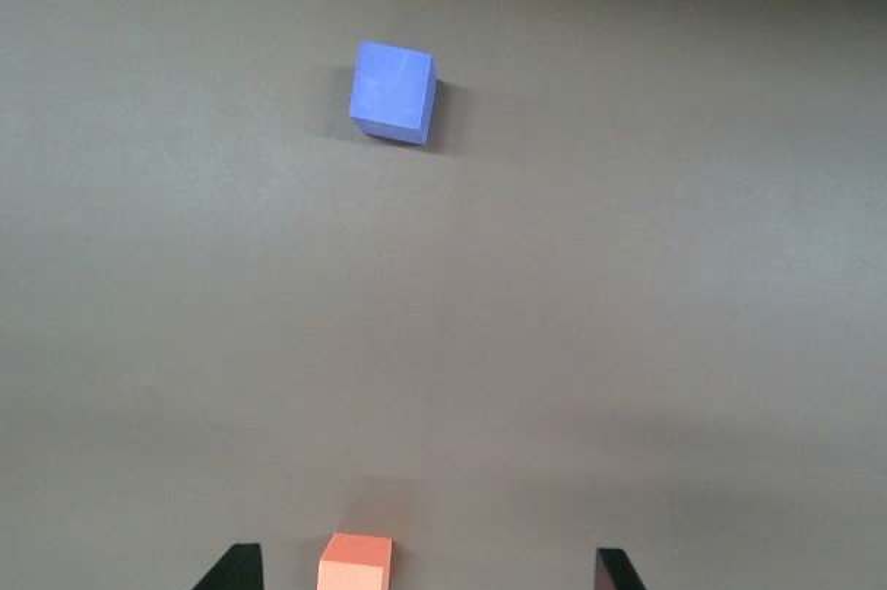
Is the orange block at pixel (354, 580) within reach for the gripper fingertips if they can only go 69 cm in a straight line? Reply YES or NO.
YES
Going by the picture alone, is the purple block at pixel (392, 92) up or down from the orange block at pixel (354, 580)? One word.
up
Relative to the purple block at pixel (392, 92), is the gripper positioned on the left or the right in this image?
right
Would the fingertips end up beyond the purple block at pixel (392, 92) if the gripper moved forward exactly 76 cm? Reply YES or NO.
YES
